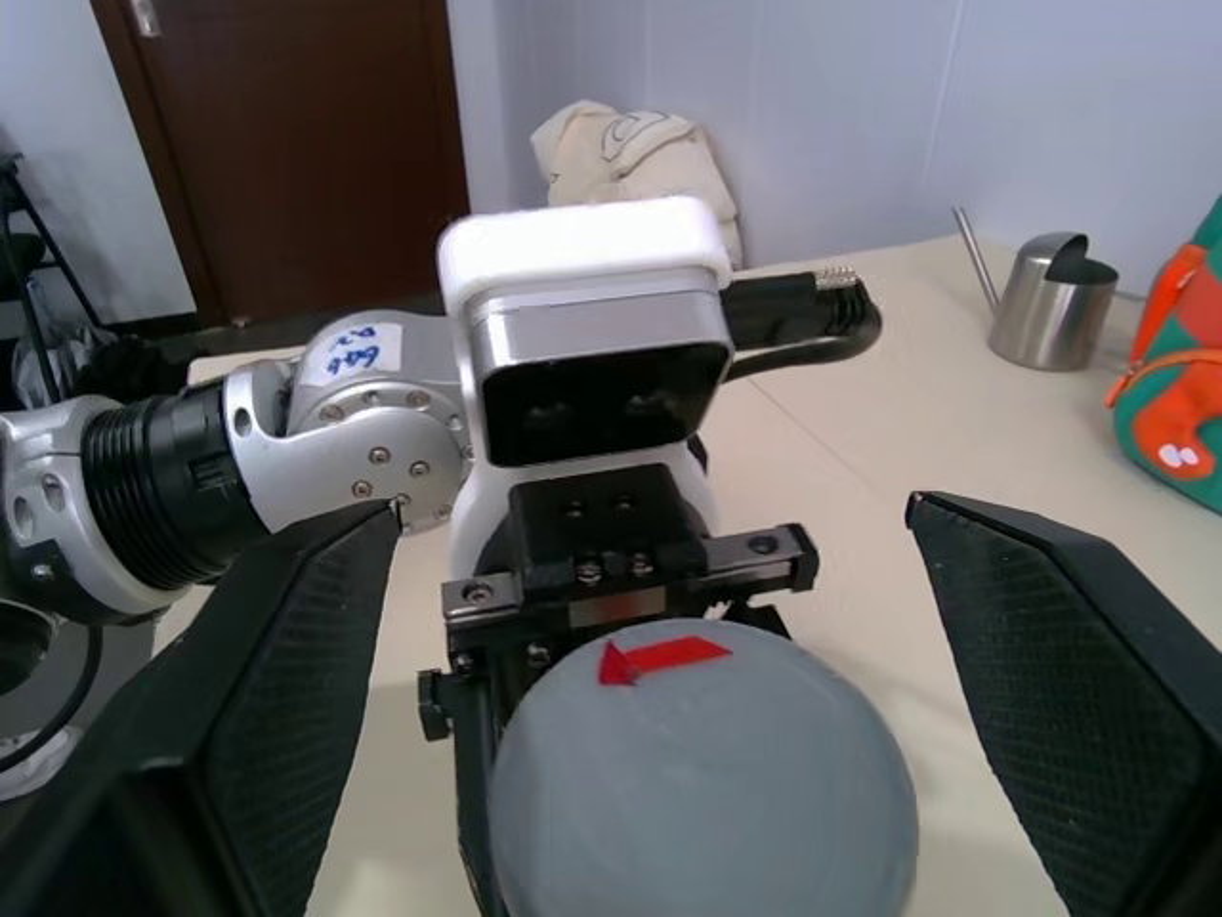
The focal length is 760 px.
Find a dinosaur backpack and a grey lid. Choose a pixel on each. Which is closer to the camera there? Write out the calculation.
Dinosaur backpack: at (1165, 402), depth ~ 44.7 cm
Grey lid: at (736, 784), depth ~ 7.7 cm
Depths: 7.7 < 44.7
Closer to the camera: grey lid
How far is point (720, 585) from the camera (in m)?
0.142
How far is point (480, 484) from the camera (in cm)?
15.4
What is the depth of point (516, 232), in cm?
10.8
